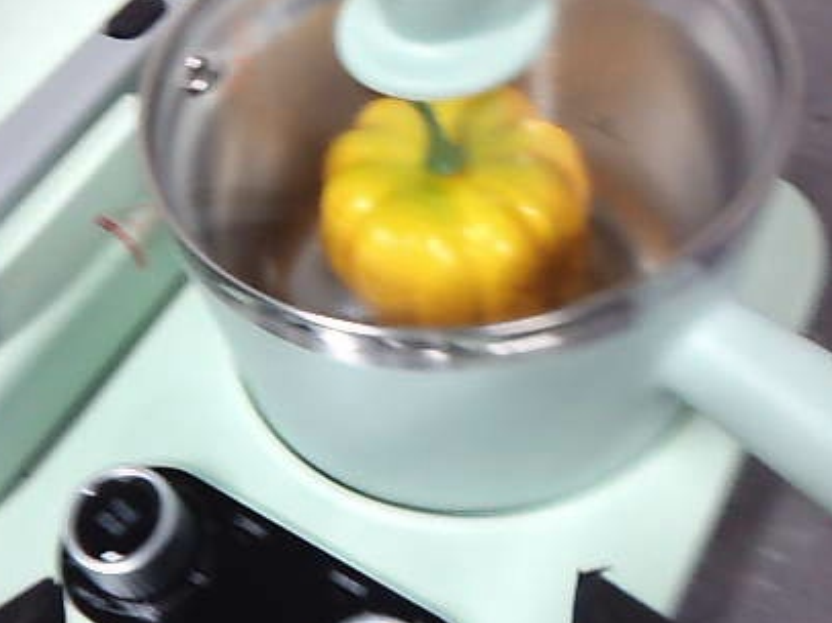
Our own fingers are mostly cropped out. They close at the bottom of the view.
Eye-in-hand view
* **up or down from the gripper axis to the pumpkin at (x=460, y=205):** up
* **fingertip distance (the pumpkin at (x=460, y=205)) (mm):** 163
